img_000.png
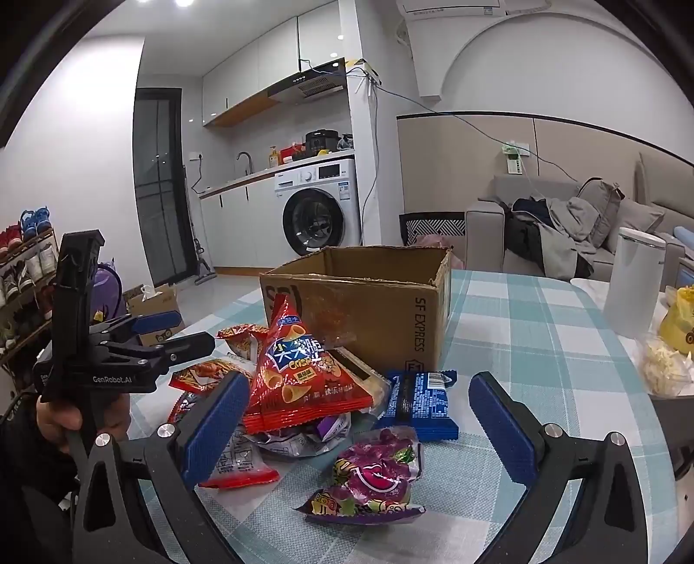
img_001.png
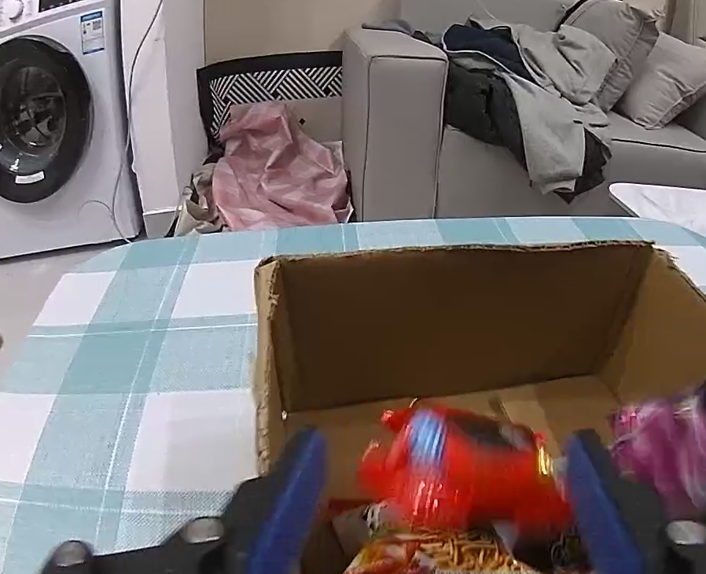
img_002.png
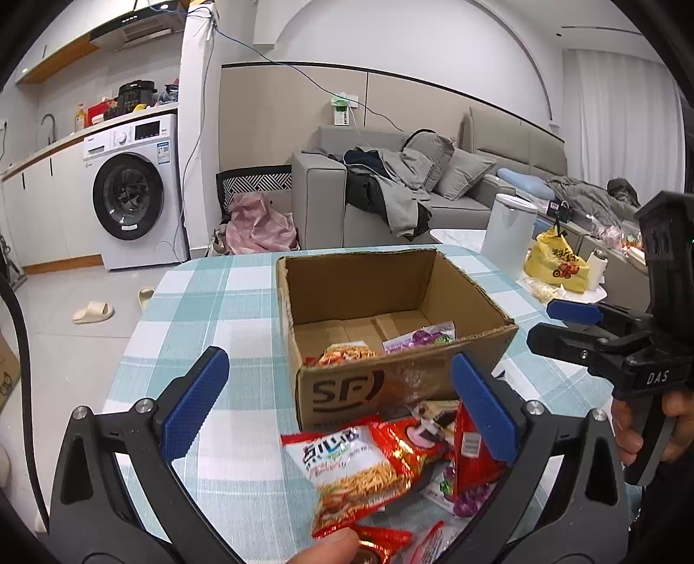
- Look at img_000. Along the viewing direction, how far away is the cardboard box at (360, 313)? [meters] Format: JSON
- {"value_m": 0.26}
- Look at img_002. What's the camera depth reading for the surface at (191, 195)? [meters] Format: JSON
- {"value_m": 1.52}
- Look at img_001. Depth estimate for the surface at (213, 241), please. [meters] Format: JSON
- {"value_m": 0.54}
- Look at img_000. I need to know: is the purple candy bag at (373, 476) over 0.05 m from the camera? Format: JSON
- {"value": true}
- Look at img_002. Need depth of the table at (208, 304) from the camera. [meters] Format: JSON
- {"value_m": 0.45}
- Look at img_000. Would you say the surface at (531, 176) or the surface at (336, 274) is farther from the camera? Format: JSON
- {"value": "surface at (531, 176)"}
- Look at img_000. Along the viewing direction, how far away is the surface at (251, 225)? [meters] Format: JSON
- {"value_m": 2.25}
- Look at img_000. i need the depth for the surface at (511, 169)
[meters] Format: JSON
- {"value_m": 1.70}
